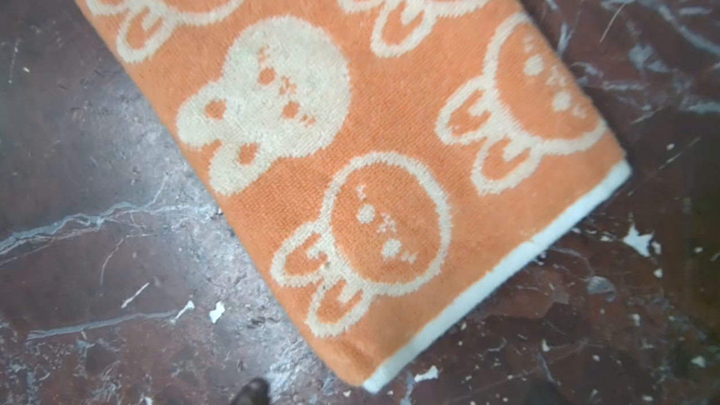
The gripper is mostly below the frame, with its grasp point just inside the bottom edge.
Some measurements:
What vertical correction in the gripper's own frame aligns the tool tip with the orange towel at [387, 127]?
3.8 centimeters up

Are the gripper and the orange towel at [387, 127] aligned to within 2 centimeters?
no

